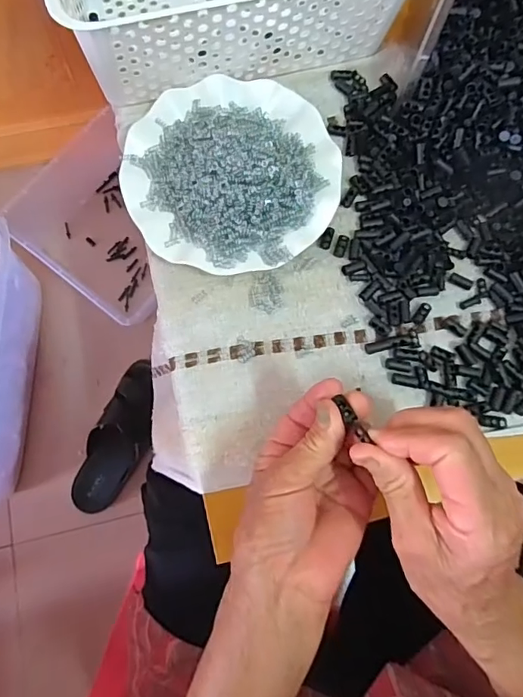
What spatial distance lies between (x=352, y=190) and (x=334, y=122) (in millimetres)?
75

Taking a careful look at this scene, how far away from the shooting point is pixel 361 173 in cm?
42.5

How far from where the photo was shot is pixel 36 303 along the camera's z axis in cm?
83.5

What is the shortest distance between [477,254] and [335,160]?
0.476 feet

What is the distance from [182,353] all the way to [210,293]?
0.055 m

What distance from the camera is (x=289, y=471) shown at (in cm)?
31.1

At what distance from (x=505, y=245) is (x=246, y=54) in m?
0.276

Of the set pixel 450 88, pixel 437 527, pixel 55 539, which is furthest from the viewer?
pixel 55 539

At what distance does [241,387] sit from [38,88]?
2.181 ft

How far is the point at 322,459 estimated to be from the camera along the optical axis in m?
0.312

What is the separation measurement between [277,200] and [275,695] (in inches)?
12.81

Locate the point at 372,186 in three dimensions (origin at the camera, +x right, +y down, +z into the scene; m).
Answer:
(0.098, -0.143, 0.421)

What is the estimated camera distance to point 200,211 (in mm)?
382

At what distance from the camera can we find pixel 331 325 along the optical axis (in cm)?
40.8

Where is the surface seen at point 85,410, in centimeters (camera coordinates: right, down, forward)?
(-30.9, 10.6, 85.5)

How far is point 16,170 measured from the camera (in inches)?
36.09

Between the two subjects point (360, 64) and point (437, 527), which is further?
point (360, 64)

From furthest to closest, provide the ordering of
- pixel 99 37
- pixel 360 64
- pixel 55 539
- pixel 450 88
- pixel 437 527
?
pixel 55 539
pixel 360 64
pixel 450 88
pixel 99 37
pixel 437 527

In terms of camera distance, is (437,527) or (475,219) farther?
(475,219)

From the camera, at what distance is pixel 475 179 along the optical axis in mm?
423

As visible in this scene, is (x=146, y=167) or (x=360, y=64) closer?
(x=146, y=167)

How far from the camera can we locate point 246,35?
0.370 metres

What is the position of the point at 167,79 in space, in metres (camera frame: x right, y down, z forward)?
(-0.082, -0.236, 0.392)
